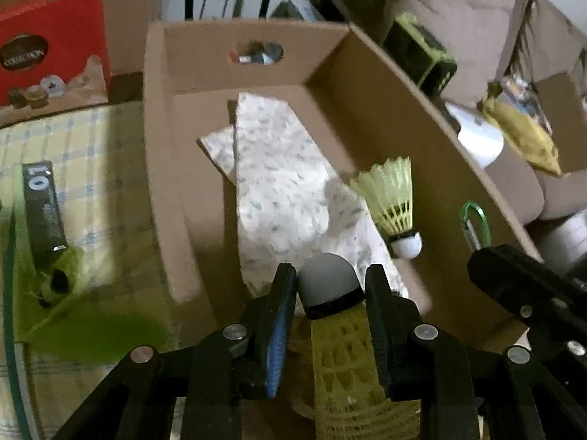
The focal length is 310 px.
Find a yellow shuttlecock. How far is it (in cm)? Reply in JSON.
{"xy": [386, 186], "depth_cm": 25.5}
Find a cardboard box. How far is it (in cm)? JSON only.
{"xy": [352, 98], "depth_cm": 35.0}
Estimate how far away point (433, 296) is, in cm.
25.7
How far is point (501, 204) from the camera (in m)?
0.221
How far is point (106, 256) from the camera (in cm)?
18.8
